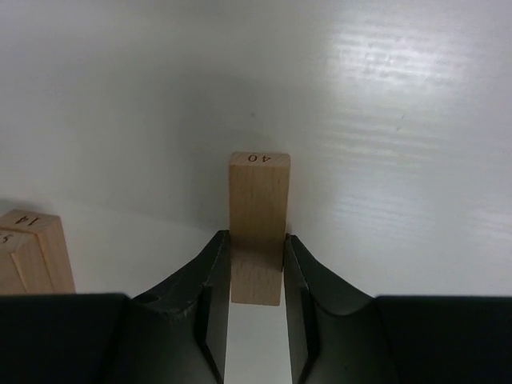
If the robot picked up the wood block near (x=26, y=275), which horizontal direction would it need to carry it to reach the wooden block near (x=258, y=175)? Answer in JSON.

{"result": "right"}

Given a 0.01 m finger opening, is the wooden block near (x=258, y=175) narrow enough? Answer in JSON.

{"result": false}

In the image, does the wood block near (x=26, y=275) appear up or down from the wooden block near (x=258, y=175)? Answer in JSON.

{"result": "down"}

